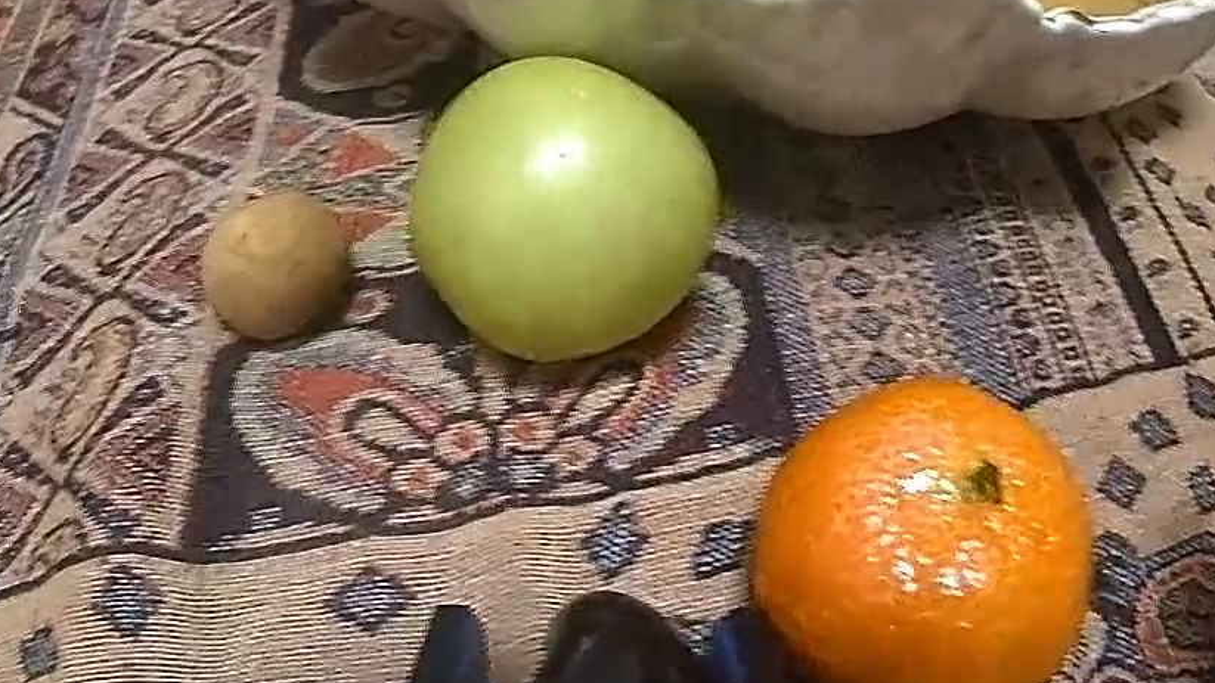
Which horizontal direction in the image must a gripper holding the small brown fruit at (276,264) go to deliver it to the orange at (926,549), right or left?
Answer: right
In a Cartesian frame with y pointing up over the image, would subtracting the y of the green apple from the y of the orange at (926,549) give a negative or positive number?
Answer: negative
To set a sponge in the same half of the image as the small brown fruit at (276,264), should the robot put it in the right or left half?
Answer: left
If you resized a life-size image of the small brown fruit at (276,264) to match the actual dimensions of the green apple, would you be enlarging it?
Answer: yes
To push the white scalloped bowl at (845,55) off the nearer of the photo's left and right edges, which side of it do I poke, right or left?
Answer: left
If a cloth were dragged sideways across the view toward the left, which would be the final one it met, the orange at (926,549) or the green apple?
Answer: the green apple
